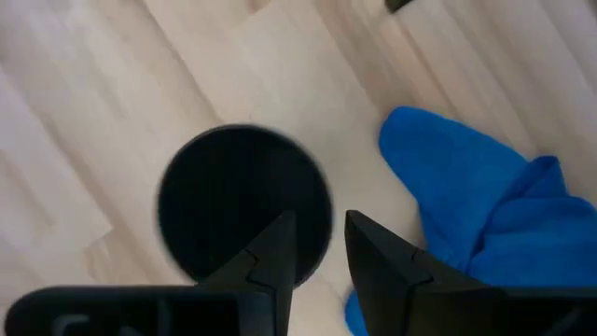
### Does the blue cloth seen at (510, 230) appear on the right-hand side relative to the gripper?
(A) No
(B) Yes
B

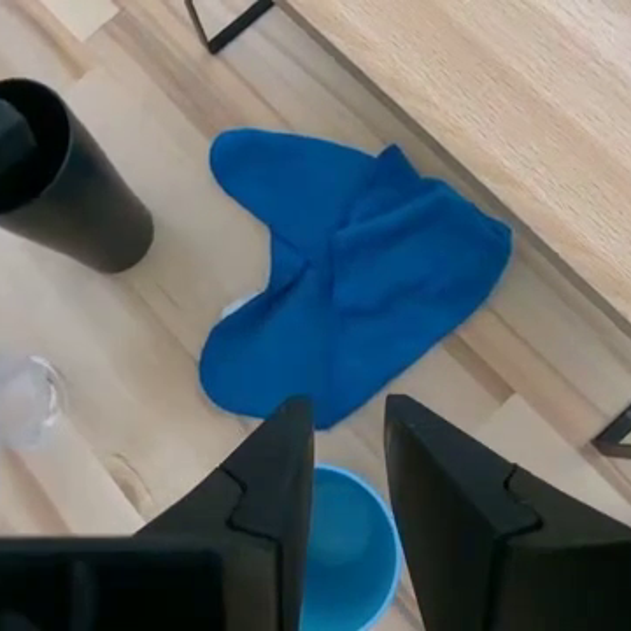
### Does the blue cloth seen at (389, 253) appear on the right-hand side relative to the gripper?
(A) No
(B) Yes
B

